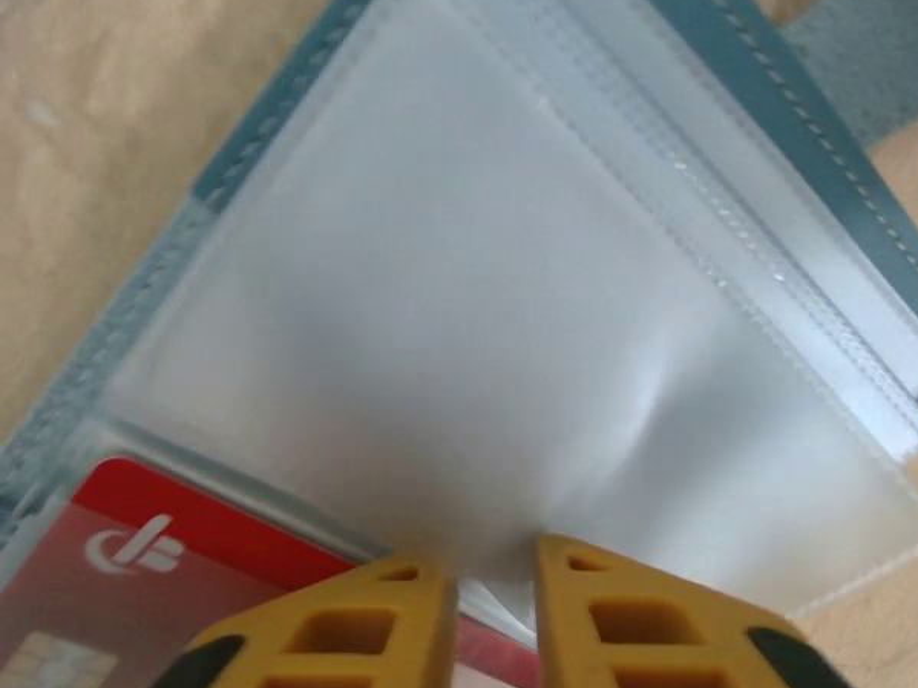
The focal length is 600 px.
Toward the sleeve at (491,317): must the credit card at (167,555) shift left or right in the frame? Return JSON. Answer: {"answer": "right"}
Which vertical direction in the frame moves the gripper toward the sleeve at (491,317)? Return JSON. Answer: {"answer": "up"}
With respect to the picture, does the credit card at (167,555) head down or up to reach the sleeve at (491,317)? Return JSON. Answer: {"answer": "up"}
